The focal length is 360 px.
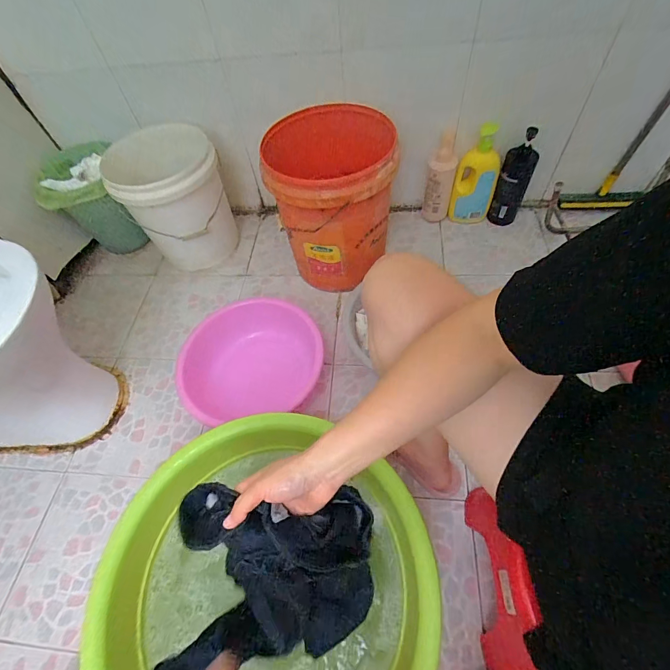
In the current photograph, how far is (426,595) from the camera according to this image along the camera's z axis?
49.0cm

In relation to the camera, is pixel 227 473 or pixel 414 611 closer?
pixel 414 611

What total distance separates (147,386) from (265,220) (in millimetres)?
635

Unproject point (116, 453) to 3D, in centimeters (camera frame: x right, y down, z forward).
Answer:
(-50.1, 27.0, 82.1)

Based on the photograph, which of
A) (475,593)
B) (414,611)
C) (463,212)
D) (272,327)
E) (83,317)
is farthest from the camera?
(463,212)

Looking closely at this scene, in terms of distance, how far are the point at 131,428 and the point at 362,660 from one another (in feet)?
2.207

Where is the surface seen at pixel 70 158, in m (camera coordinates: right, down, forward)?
(-0.744, -0.494, 1.007)

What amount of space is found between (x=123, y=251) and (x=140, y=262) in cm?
7.2

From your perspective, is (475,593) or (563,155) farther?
(563,155)

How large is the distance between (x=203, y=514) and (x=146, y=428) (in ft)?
1.624

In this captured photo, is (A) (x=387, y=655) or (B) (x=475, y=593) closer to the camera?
(A) (x=387, y=655)

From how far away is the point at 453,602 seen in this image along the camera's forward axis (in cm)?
62.8

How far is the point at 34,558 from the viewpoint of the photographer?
2.371 feet

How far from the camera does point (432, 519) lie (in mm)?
709

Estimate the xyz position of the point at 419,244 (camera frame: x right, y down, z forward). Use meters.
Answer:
(0.281, -0.300, 1.191)

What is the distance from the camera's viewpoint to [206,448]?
613 millimetres

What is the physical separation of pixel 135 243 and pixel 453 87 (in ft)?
3.197

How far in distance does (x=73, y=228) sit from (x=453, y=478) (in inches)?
47.84

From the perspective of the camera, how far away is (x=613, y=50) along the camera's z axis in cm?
79.0

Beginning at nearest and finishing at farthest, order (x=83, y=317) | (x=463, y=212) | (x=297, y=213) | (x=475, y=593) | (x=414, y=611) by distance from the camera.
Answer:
(x=414, y=611), (x=475, y=593), (x=297, y=213), (x=83, y=317), (x=463, y=212)

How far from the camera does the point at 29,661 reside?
0.635m

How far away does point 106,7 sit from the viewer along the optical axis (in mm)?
771

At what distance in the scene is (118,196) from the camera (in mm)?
842
